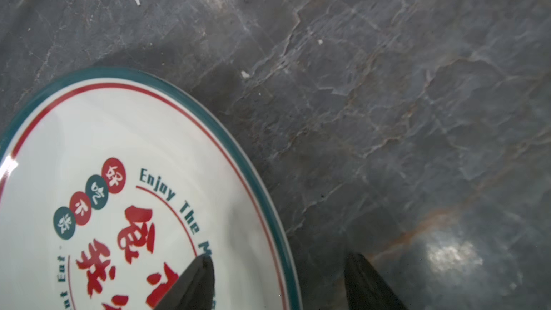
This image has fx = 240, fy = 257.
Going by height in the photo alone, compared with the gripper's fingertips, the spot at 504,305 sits lower.
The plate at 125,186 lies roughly 9.1 cm from the fingertips.
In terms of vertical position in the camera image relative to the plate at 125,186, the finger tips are further down.
